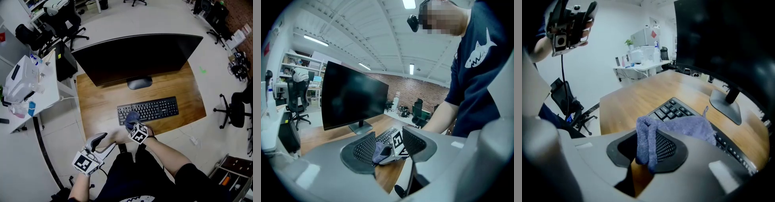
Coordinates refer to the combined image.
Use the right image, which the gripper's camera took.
how far is it the keyboard @ (674,108) to the spot at (696,124)
Tell me briefly. Close to 2.9 inches.
Can you tell me which is farther away, the keyboard @ (674,108) or the spot at (662,64)? Answer in a sentence. The spot at (662,64) lies farther out.
distance camera the spot at (696,124)
Answer in a sentence. It's 4.6 inches away.
Tell me which of the spot at (610,99) and the spot at (594,107) sits nearer to the lens. Answer in a sentence. It looks like the spot at (610,99) is nearer.
